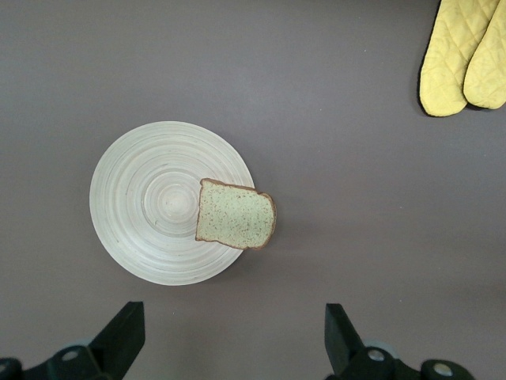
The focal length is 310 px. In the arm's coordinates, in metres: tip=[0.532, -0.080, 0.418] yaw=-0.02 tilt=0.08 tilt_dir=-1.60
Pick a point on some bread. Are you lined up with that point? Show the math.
Bread: at (236, 214)
Where the gripper would land: (249, 193)
Gap right in the picture ~ -0.025 m
Gap up in the picture ~ -0.037 m
Picture right, in the arm's axes = (cos(yaw), sin(yaw)) = (cos(-0.02), sin(-0.02)) = (1.000, -0.020)
Picture up, in the arm's axes = (-sin(yaw), cos(yaw)) = (0.020, 1.000)
Move = gap right * picture right + gap up * picture up = -0.025 * (1.000, -0.020) + (-0.037) * (0.020, 1.000) = (-0.026, -0.036) m
Goal = tip + move = (0.532, -0.080) + (-0.026, -0.036) = (0.506, -0.116) m
Length of the move = sqrt((-0.026)**2 + (-0.036)**2) = 0.044 m
Lined up (within 0.02 m)? 0.044 >= 0.02, so no
